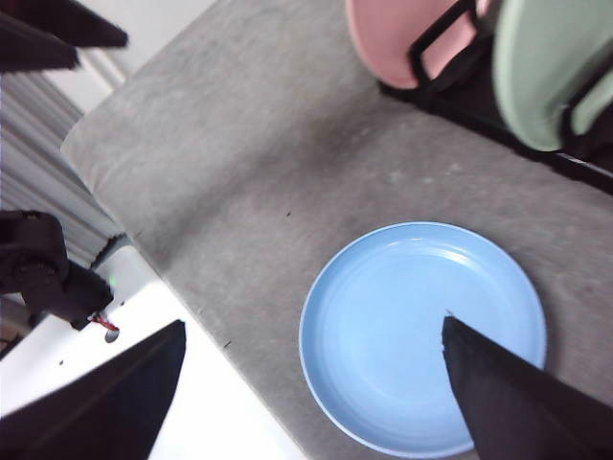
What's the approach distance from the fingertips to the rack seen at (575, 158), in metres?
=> 0.281 m.
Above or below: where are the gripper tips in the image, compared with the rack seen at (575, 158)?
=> Below.
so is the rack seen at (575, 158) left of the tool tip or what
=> No.
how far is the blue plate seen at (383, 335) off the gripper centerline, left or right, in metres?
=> Right by 0.061 m.
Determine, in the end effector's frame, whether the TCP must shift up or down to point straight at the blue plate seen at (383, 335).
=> Down.
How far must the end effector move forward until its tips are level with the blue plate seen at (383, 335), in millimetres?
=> 218 mm.
